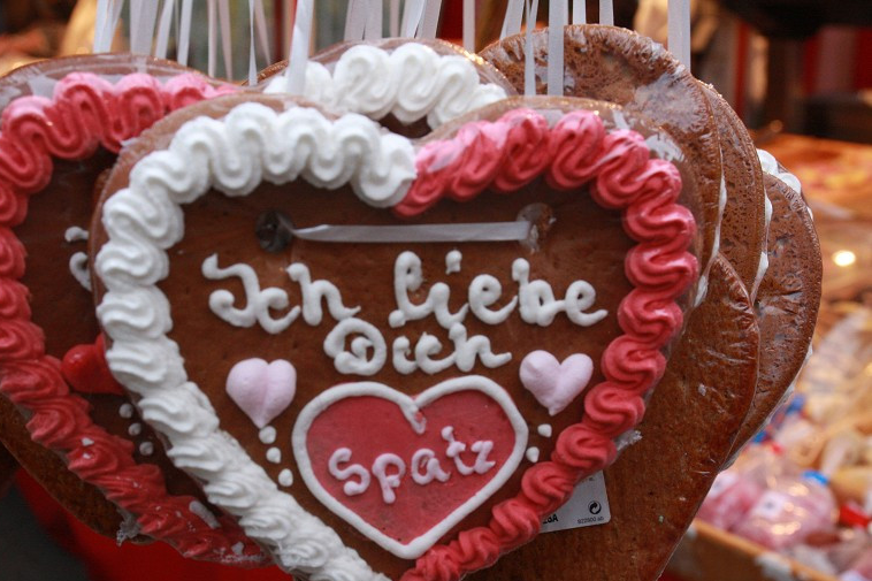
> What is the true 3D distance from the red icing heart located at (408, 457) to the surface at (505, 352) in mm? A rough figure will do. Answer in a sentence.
They're about 48 mm apart.
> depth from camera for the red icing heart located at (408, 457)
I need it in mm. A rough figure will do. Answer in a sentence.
It's roughly 477 mm from the lens.
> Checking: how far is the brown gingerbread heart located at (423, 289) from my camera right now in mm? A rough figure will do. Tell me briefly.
Maybe 459 mm.
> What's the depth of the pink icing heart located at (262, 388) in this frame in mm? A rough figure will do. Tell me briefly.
Roughly 451 mm from the viewpoint.
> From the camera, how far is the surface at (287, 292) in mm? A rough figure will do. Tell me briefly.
About 447 mm from the camera.
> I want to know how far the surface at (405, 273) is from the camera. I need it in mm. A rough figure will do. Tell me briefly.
454 mm or so.
